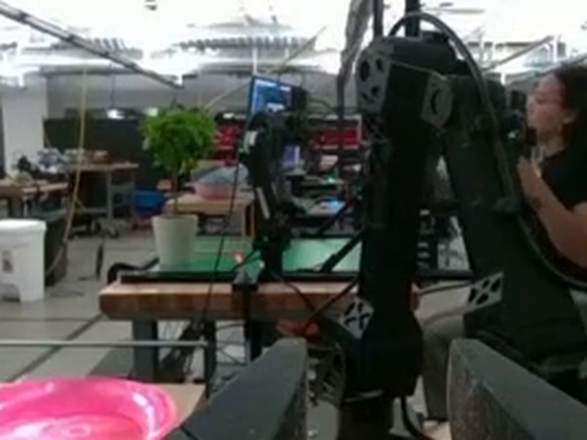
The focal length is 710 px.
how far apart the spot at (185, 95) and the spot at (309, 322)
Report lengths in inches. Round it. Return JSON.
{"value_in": 178}
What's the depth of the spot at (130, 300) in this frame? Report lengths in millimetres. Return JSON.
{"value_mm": 1648}
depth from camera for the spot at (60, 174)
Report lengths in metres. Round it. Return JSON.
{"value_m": 5.67}
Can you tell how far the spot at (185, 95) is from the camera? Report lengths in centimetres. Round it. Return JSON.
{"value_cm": 581}
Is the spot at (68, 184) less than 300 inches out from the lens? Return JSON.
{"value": true}
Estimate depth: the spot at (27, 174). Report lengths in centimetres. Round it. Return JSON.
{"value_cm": 561}
